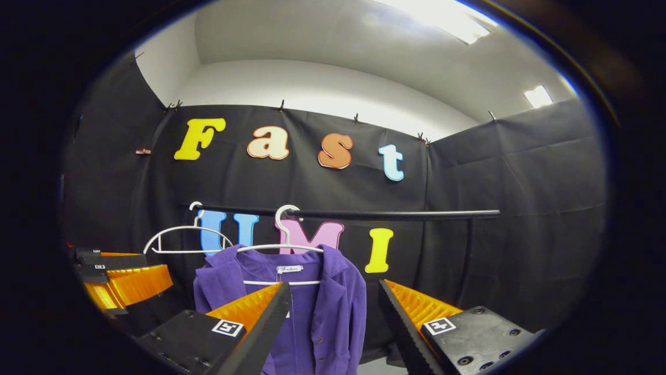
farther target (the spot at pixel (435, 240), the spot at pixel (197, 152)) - the spot at pixel (435, 240)
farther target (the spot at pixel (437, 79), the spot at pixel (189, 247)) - the spot at pixel (437, 79)
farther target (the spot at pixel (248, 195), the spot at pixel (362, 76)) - the spot at pixel (362, 76)
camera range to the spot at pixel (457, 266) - 0.782 metres
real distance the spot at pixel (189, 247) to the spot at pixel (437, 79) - 3.101 metres
